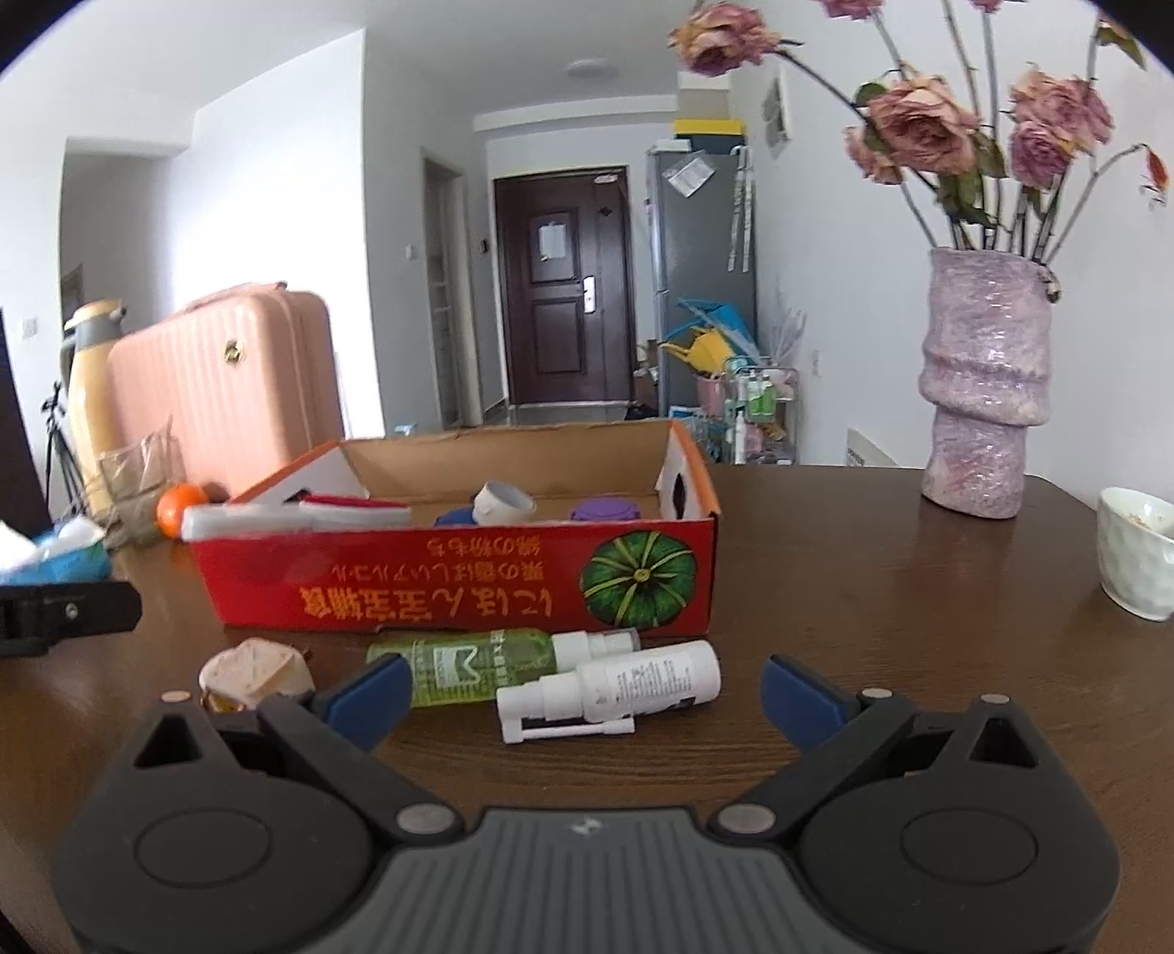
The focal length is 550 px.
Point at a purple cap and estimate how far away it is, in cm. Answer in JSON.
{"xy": [596, 505], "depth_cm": 43.0}
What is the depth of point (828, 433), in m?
1.571
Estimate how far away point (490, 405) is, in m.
4.462
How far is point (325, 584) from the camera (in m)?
0.290
